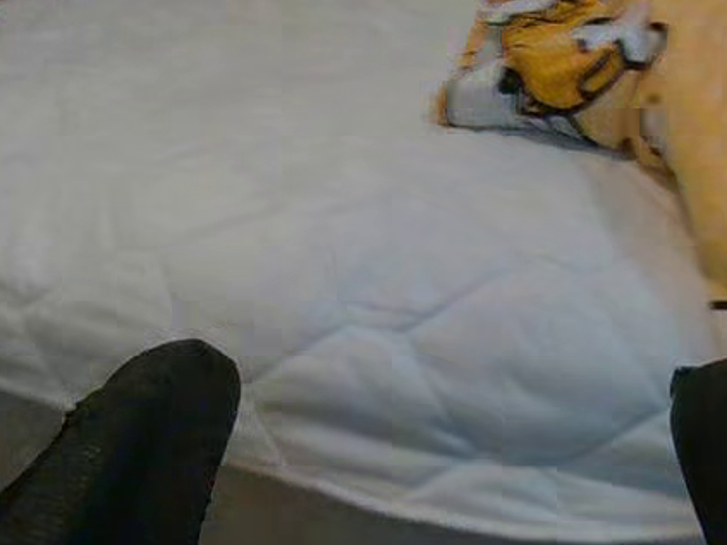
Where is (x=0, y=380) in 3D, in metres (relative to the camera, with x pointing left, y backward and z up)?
(0.275, -0.539, -0.083)

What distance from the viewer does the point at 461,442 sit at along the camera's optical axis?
413 mm

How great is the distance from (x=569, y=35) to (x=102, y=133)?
41.6 cm

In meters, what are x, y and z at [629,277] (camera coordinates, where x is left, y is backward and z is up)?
(-0.154, -0.400, -0.003)

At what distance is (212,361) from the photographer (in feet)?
0.326

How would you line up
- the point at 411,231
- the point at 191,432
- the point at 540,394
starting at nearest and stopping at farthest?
the point at 191,432 < the point at 540,394 < the point at 411,231

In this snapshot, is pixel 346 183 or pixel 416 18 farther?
pixel 416 18

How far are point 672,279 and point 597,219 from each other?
0.231 ft

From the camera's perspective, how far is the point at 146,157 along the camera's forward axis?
608 millimetres

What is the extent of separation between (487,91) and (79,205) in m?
0.329

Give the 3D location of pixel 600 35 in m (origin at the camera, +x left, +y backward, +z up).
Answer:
(-0.166, -0.497, 0.165)

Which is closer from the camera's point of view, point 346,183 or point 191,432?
point 191,432

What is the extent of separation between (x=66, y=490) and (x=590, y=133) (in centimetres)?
48.6

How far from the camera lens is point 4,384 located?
0.538m

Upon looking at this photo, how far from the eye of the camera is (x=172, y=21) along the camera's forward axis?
90.7 centimetres

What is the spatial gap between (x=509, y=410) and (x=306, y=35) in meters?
0.544

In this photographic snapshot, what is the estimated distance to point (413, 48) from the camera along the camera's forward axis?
2.349 ft

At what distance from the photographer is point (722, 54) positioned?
409mm

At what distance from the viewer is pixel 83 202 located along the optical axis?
22.52 inches

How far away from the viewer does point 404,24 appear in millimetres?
777

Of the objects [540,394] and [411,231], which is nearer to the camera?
[540,394]

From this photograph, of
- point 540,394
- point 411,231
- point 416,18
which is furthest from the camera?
point 416,18

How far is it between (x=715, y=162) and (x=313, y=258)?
25.0 cm
